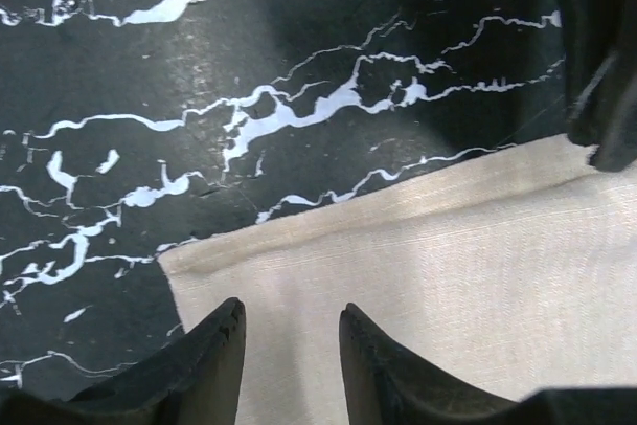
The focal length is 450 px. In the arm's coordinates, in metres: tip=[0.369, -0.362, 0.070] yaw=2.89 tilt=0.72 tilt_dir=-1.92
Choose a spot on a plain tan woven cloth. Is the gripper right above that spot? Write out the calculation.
Plain tan woven cloth: at (547, 271)
Where the gripper would land: (282, 278)
Gap right in the image ~ 0.117 m
Gap up in the image ~ 0.003 m
Image right, in the arm's axes = (cos(yaw), sin(yaw)) = (cos(2.89), sin(2.89)) = (-0.969, 0.249)
Image up, in the arm's axes = (-sin(yaw), cos(yaw)) = (-0.249, -0.969)
Move = gap right * image right + gap up * image up = 0.117 * (-0.969, 0.249) + 0.003 * (-0.249, -0.969) = (-0.114, 0.026) m
Goal = tip + move = (0.369, -0.362) + (-0.114, 0.026) = (0.255, -0.336) m
Length of the move = sqrt((-0.114)**2 + 0.026**2) = 0.117 m
Lined up (within 0.02 m)? 0.117 >= 0.02, so no
